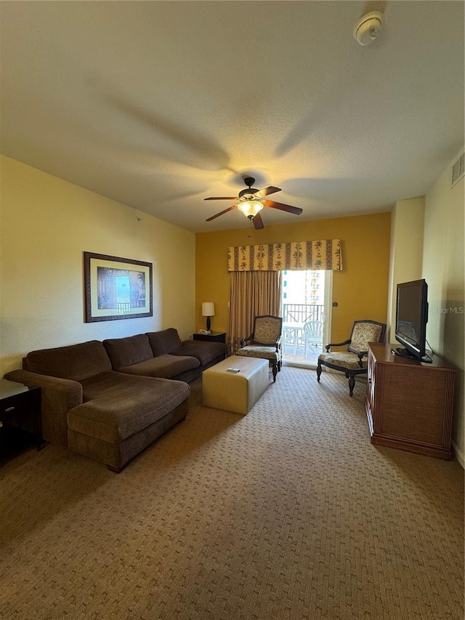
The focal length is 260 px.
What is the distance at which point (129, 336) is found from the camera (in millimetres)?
4020

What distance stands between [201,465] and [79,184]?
3478 millimetres

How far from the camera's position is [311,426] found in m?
2.75

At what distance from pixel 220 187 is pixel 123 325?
2.50 meters

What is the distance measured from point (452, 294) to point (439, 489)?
1682 mm

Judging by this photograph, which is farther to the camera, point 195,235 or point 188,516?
point 195,235

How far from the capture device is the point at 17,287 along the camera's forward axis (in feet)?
8.84

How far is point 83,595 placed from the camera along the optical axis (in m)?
1.21

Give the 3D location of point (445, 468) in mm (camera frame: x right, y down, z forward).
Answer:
(1751, 1301, 2102)

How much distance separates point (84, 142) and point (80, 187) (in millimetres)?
1198

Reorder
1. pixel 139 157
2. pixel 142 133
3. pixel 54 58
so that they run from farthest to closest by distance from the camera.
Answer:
pixel 139 157 > pixel 142 133 > pixel 54 58

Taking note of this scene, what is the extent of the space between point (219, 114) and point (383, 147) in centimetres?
152

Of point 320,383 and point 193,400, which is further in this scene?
point 320,383

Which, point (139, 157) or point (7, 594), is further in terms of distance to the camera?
point (139, 157)

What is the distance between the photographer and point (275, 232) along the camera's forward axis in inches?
195

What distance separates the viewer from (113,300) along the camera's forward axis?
3.81 meters

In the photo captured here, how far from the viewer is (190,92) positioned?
170 cm

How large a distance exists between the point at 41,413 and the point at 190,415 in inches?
56.6

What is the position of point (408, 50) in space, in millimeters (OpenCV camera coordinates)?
(958, -1410, 1392)

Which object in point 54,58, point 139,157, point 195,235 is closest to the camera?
point 54,58

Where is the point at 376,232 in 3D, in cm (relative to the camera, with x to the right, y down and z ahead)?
(240, -130, 427)

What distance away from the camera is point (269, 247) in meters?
4.96

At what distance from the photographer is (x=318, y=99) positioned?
68.9 inches
